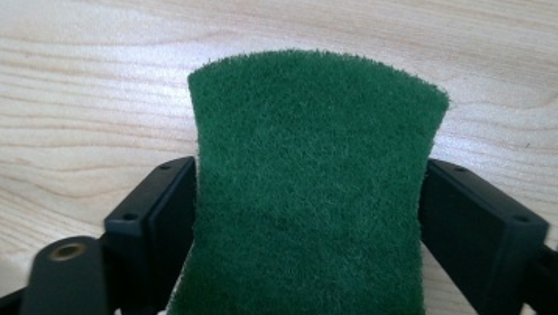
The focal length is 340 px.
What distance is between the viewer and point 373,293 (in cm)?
7.6

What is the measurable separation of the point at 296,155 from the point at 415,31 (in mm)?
79

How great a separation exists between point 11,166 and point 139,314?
3.70 inches

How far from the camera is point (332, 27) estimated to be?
13.0cm

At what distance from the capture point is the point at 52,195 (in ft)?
0.397

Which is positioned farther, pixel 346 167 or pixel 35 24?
pixel 35 24

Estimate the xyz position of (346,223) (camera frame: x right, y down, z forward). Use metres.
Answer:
(0.016, 0.016, 0.080)

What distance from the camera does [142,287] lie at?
6.7cm

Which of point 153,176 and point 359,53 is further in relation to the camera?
point 359,53

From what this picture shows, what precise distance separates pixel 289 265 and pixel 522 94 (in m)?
0.106

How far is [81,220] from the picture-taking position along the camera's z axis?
0.118 metres

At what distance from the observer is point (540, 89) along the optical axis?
0.396 ft

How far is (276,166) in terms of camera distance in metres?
0.083

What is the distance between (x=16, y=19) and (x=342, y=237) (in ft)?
0.505

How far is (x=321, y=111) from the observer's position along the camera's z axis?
88mm

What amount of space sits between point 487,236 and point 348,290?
0.031 metres

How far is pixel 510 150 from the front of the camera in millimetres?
117

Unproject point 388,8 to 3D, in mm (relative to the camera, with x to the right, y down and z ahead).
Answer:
(42, -57, 130)

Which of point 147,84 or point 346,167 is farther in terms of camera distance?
point 147,84

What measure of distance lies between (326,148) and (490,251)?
0.041 m

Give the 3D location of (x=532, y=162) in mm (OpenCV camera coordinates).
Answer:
(88, 2, 116)
